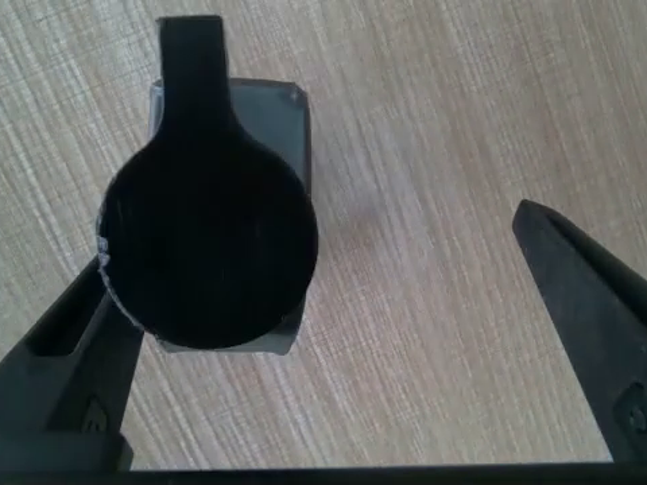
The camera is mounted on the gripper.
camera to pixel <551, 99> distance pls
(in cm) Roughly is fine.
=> 20 cm
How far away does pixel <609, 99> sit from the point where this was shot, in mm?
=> 208 mm
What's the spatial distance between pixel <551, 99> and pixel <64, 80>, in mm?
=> 211 mm
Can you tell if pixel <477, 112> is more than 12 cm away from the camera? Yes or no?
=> yes
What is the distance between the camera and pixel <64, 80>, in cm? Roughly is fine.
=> 17 cm
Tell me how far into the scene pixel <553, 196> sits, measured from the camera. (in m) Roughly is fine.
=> 0.21 m
